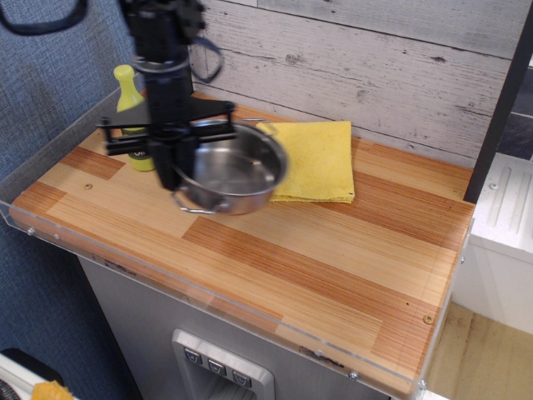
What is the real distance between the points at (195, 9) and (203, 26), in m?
0.020
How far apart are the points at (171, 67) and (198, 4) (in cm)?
4.8
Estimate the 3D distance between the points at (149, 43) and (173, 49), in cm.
1.6
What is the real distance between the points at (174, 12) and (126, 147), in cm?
10.9
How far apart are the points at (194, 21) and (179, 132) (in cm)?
8.7
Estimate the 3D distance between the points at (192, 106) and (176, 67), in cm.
5.0
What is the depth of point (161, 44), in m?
0.331
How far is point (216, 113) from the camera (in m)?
0.380
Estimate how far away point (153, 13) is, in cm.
31.8
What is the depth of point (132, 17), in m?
0.323
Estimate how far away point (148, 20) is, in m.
0.322
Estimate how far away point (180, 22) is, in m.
0.323
